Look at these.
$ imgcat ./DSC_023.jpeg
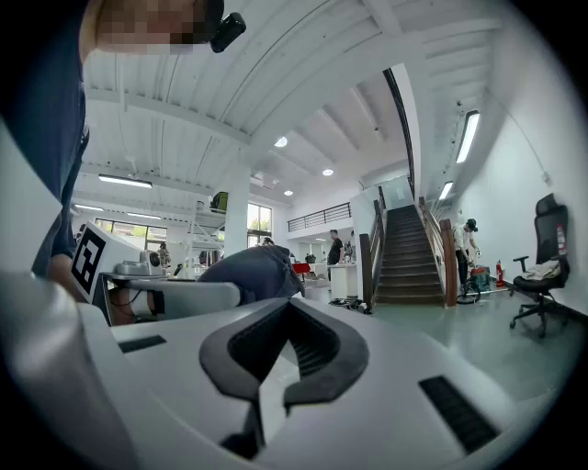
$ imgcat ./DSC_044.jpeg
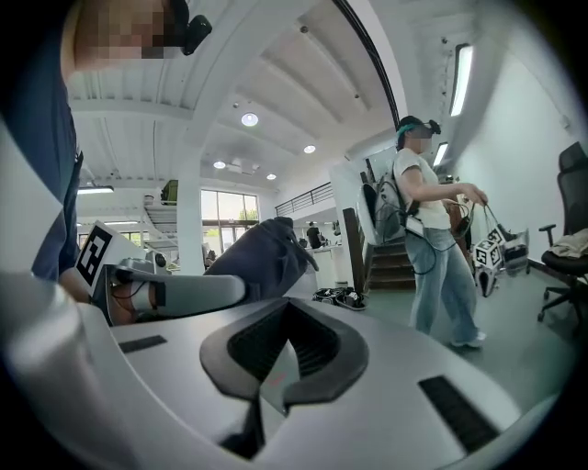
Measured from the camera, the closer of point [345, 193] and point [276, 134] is point [345, 193].
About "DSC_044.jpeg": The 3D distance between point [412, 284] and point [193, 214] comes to two hundred ninety-five centimetres.
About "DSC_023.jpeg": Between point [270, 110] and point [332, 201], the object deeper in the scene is point [332, 201].
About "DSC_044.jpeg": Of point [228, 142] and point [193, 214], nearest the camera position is point [193, 214].
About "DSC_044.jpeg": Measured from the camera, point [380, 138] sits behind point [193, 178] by three hundred fifty-four centimetres.
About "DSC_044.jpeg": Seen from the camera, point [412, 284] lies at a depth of one hundred fifty-one centimetres.
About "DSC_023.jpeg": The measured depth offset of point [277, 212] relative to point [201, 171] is seven hundred eleven centimetres.
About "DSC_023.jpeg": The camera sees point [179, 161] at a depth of one hundred ninety-one centimetres.
